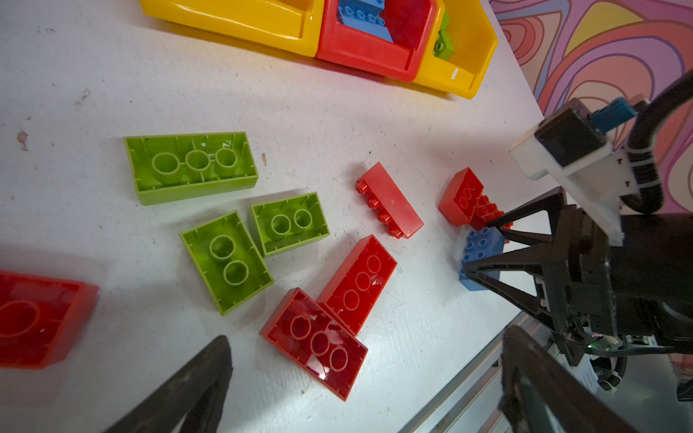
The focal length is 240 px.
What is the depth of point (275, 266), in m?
0.17
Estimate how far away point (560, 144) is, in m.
0.16
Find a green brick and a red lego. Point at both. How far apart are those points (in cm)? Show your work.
Green brick: at (181, 167), depth ≈ 14.3 cm
Red lego: at (386, 199), depth ≈ 20.3 cm
Gap in the image plane ≈ 13.1 cm
Depth gap = 20.3 - 14.3 = 6.0 cm
Straight-line distance = √(gap in the image plane² + depth gap²) = √(13.1² + 6.0²) = 14.4 cm
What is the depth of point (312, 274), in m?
0.18
